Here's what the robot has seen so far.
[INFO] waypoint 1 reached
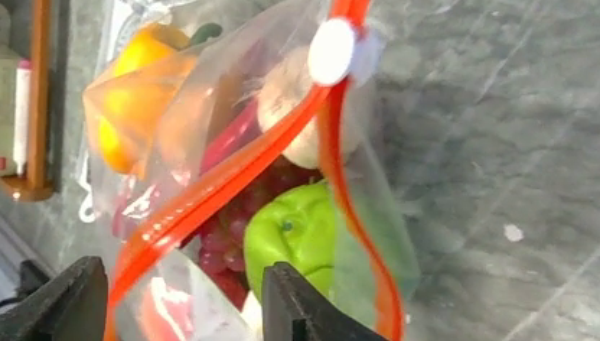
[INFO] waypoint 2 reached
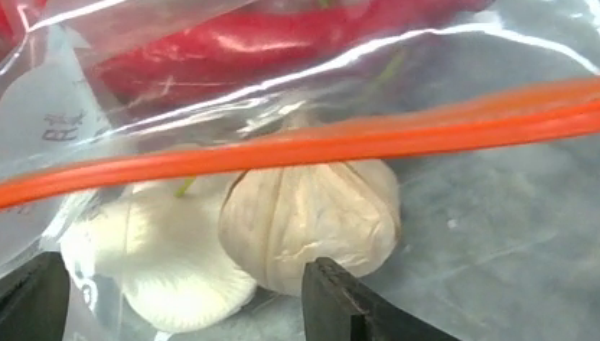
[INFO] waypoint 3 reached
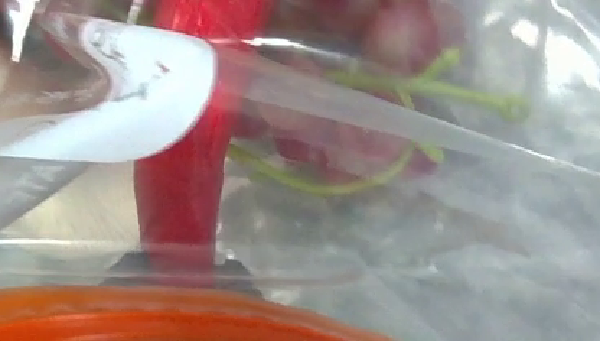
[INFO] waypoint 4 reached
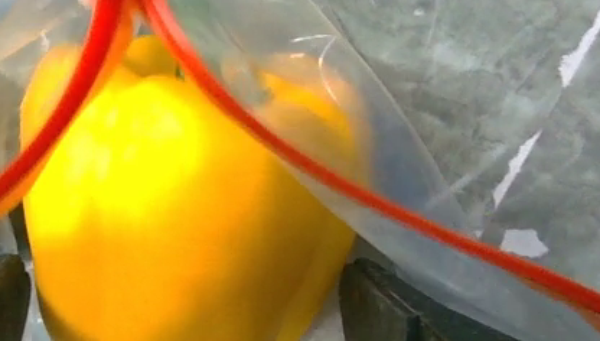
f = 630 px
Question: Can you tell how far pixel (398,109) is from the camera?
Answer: 15.2 cm

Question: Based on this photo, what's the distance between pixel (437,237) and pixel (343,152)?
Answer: 3.1 cm

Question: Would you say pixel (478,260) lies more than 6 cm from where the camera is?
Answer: yes

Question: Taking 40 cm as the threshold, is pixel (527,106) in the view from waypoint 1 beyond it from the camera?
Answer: no

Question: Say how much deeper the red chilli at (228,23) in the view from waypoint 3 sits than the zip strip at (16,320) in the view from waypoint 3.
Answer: 4.2 cm

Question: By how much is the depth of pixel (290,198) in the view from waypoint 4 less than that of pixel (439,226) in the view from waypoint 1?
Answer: 17.1 cm

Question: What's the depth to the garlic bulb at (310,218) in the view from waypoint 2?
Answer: 17.6 cm

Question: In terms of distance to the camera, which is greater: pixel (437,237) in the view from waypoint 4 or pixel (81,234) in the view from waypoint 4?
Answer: pixel (437,237) in the view from waypoint 4

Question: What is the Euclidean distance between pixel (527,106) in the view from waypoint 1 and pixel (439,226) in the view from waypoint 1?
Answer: 6.4 cm

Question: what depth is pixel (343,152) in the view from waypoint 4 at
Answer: 13.2 cm

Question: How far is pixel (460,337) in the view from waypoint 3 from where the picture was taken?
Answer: 19.1 cm

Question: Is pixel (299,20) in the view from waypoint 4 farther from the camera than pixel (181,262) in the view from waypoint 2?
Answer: no

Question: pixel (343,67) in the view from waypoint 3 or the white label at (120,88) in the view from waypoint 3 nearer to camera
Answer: the white label at (120,88) in the view from waypoint 3

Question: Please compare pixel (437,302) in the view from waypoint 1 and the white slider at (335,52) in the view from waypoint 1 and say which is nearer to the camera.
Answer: the white slider at (335,52) in the view from waypoint 1

